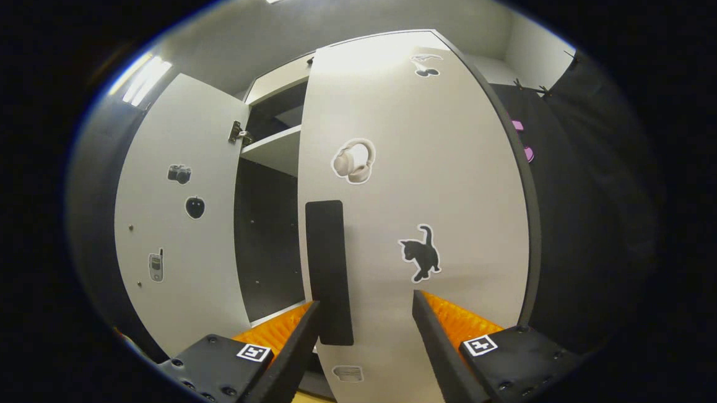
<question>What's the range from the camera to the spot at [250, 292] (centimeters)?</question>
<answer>36 cm, roughly.</answer>
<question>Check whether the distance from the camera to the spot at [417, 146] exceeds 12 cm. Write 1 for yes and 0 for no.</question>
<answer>1</answer>
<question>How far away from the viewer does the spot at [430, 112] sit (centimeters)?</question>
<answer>Roughly 20 cm from the viewpoint.</answer>
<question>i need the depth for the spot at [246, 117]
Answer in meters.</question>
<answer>It's roughly 0.40 m from the lens.</answer>
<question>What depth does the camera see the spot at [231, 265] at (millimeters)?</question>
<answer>332 mm.</answer>
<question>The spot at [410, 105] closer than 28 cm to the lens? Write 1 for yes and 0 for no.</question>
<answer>1</answer>
